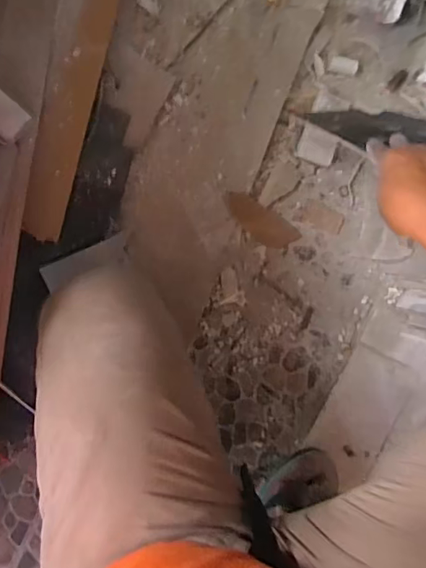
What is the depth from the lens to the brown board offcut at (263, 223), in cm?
78.0
